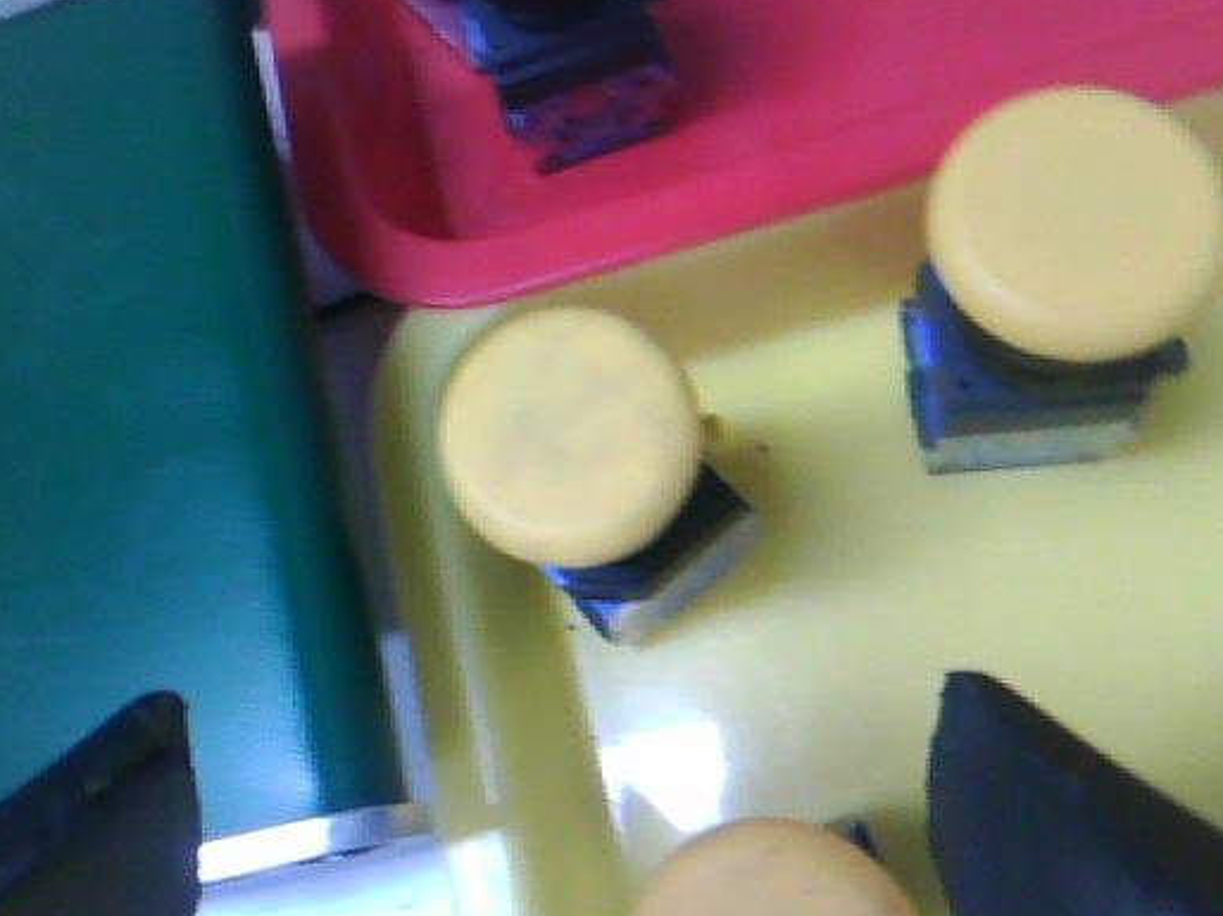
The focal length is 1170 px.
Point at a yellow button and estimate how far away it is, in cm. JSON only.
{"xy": [1079, 208], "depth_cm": 15.8}
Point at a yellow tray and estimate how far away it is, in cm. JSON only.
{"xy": [1143, 588], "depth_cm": 21.6}
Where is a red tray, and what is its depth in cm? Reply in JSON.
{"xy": [841, 39], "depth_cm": 25.9}
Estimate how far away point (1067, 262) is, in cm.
15.7
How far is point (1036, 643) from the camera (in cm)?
21.7
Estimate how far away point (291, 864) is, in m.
0.168
